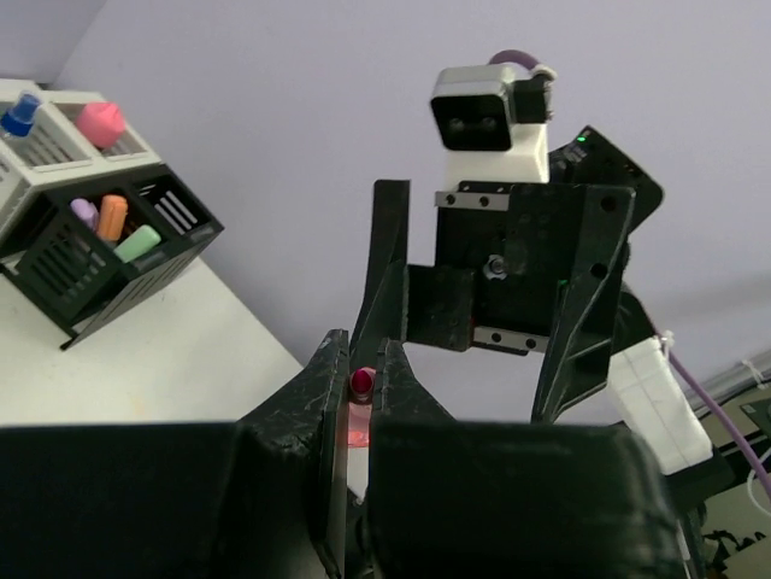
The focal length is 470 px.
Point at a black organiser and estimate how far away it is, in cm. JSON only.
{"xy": [70, 274], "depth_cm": 45.6}
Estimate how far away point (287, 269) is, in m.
0.778
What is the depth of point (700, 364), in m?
0.711
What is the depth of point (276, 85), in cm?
67.3
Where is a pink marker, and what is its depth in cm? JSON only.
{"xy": [100, 121], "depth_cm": 50.4}
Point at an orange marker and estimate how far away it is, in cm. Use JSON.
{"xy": [113, 211], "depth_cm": 47.9}
